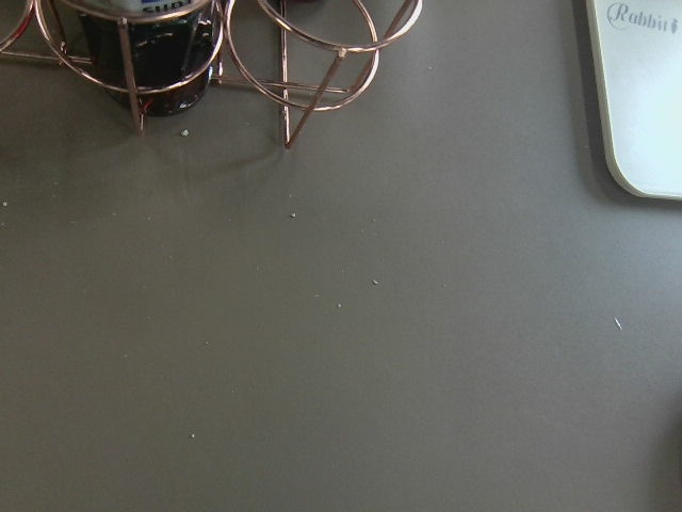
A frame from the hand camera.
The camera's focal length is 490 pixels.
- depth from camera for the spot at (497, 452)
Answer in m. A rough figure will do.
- roughly 0.34 metres
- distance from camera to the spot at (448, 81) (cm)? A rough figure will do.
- roughly 37 centimetres
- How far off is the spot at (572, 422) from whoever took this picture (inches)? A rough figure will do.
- roughly 14 inches
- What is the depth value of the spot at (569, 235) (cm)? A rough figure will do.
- roughly 39 centimetres
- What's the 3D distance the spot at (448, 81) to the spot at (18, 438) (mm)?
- roughly 354 millimetres
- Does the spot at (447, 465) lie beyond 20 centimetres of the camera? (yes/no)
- yes
